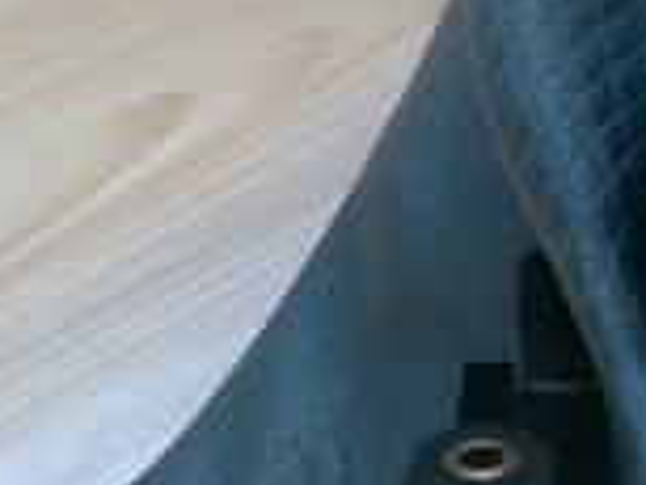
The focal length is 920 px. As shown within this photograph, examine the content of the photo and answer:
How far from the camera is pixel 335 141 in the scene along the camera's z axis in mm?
204

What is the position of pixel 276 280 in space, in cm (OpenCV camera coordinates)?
(-0.8, 0.8, 18.7)

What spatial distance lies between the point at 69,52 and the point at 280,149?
0.175ft

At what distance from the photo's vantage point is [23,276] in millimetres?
190

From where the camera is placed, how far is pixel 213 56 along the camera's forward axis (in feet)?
0.714

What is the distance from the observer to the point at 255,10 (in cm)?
22.4

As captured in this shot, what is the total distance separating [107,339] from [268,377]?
34mm

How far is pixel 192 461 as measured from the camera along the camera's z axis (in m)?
0.165

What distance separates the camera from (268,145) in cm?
20.4

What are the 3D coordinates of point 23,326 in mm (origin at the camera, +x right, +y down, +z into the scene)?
(-54, 16, 184)

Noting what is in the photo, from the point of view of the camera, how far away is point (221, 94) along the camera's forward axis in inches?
8.33

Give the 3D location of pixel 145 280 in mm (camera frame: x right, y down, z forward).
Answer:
(-33, 7, 188)

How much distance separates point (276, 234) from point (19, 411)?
56mm

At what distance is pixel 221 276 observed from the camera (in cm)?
18.8

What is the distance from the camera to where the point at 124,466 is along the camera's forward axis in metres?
0.169
